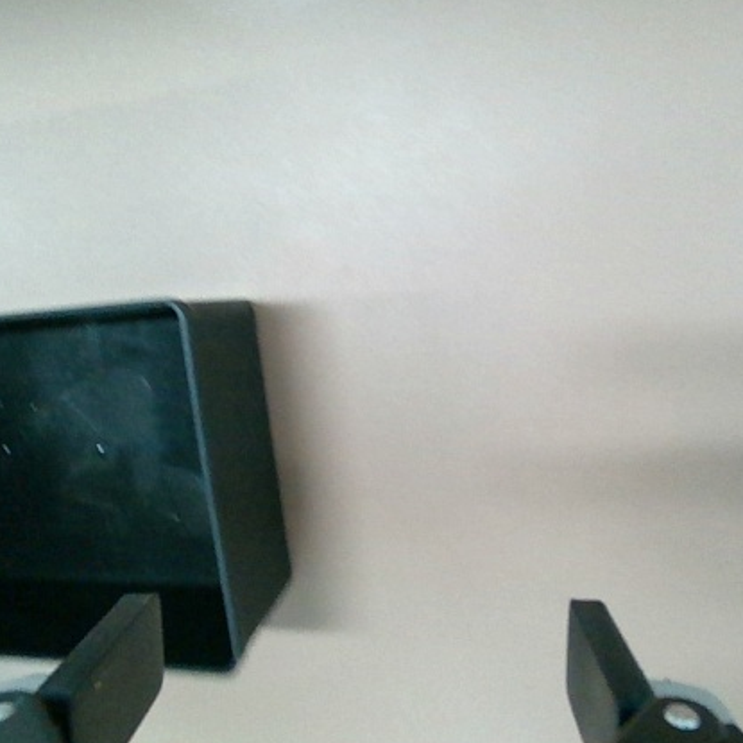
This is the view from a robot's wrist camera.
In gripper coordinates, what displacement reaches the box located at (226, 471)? 10.4 cm left, 3.6 cm down, 25.9 cm forward.
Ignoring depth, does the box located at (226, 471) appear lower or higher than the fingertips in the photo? Higher.
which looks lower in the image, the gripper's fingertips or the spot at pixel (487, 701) The spot at pixel (487, 701).
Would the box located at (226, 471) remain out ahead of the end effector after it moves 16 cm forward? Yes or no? Yes.
